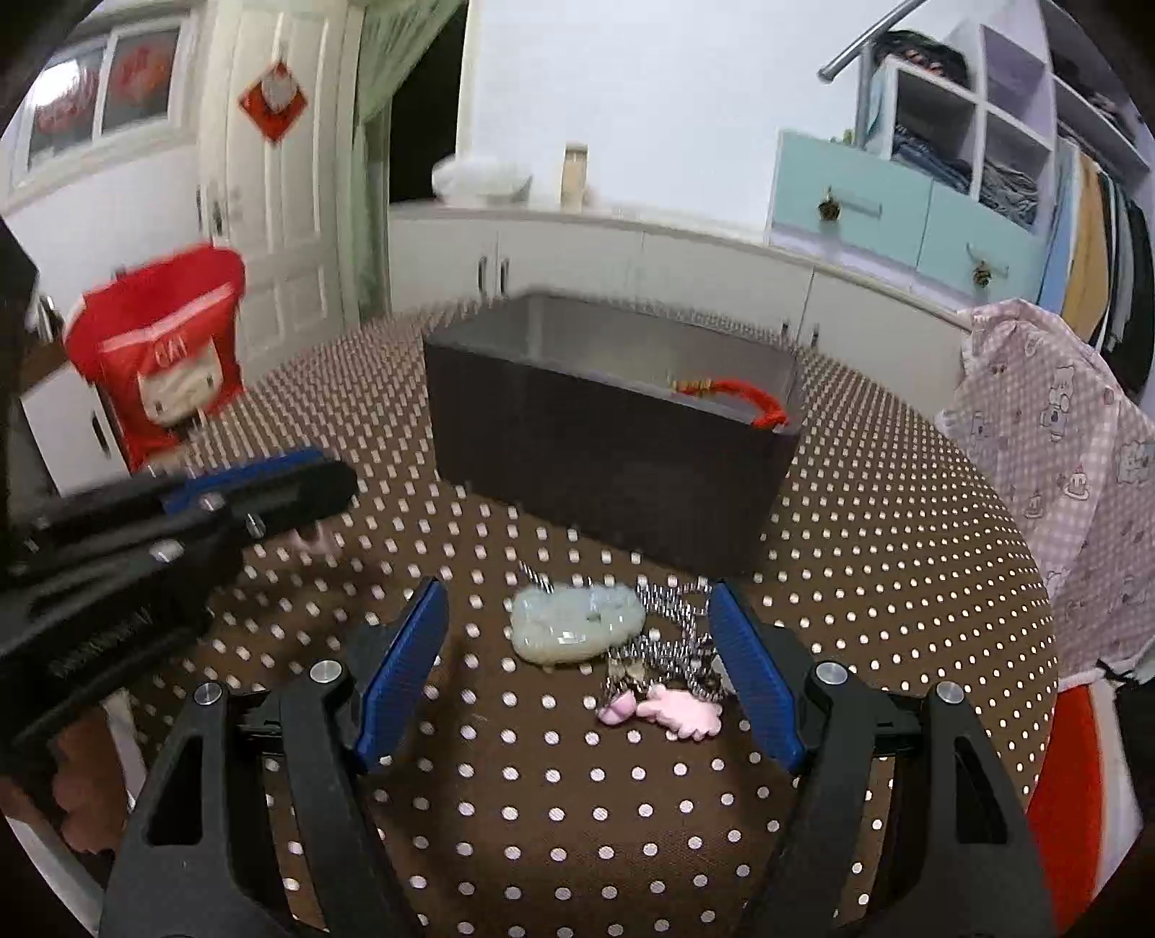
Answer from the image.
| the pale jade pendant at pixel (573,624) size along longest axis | 1.6 inches. |
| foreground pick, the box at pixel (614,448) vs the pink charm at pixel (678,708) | The pink charm. |
